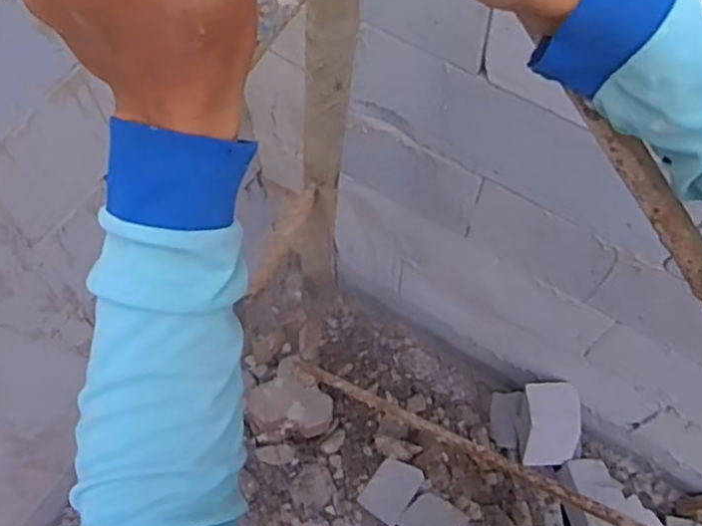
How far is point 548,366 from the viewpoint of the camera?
58.94 inches

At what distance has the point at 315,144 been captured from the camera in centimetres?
68.5

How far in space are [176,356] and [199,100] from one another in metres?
0.119

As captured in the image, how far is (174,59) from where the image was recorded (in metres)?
0.259

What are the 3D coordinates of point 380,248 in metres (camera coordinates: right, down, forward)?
(0.067, -0.032, 1.514)

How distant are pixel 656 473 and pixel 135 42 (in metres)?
1.661

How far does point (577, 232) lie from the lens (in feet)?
3.419

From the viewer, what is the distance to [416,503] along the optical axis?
151.4 cm

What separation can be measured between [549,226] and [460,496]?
0.762 m

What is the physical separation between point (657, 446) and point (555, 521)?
0.285 m

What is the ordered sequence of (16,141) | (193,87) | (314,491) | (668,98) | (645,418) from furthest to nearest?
1. (314,491)
2. (645,418)
3. (16,141)
4. (668,98)
5. (193,87)

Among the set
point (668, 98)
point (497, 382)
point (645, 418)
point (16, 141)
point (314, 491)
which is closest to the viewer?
point (668, 98)

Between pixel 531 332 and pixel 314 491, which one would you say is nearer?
pixel 531 332

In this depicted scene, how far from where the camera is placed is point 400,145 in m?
1.133

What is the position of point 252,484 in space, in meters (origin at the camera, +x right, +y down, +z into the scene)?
(-0.232, 0.525, 1.600)

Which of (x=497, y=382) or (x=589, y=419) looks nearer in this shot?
(x=589, y=419)

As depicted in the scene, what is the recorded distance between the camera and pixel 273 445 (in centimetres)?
162.7

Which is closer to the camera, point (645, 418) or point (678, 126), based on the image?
point (678, 126)

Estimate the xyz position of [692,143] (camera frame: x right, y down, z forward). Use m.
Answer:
(0.163, -0.057, 0.319)

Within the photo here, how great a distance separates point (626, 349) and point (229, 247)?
1120mm

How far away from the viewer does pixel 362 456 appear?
160.7cm

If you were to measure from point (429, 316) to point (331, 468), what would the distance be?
1.426ft

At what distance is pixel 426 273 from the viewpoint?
1479mm
